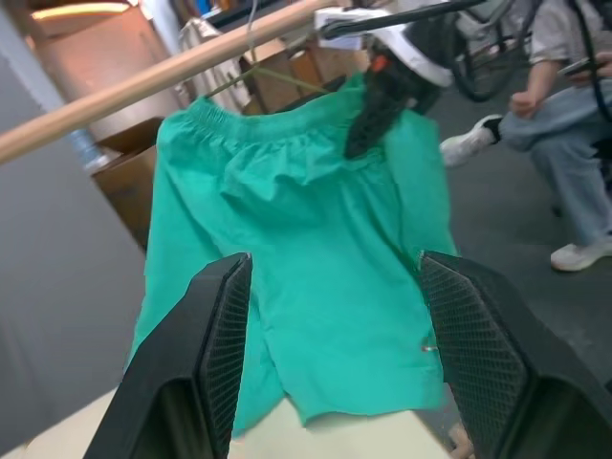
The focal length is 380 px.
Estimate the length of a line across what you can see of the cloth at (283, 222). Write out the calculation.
Real size ≈ 26.5 cm
Opposite edges: (269, 115), (310, 418)
Apparent size = sqrt((310 - 269)^2 + (418 - 115)^2) = 306 px
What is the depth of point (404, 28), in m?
0.269
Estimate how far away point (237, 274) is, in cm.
8.6
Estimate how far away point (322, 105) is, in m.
0.338
